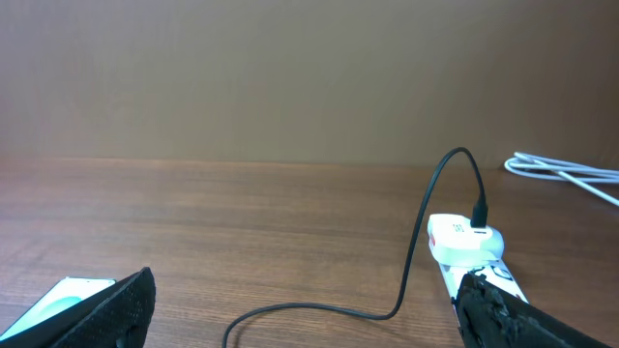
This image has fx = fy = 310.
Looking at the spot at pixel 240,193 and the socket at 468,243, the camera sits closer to the socket at 468,243.
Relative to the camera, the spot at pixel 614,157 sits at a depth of 23 inches.
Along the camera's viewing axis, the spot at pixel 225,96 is 24 inches out.
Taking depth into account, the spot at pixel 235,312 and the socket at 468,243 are 10 inches apart.
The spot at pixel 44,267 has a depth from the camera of 15 inches.
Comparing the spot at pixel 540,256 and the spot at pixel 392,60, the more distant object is the spot at pixel 392,60.
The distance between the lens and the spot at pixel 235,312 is 12 inches.
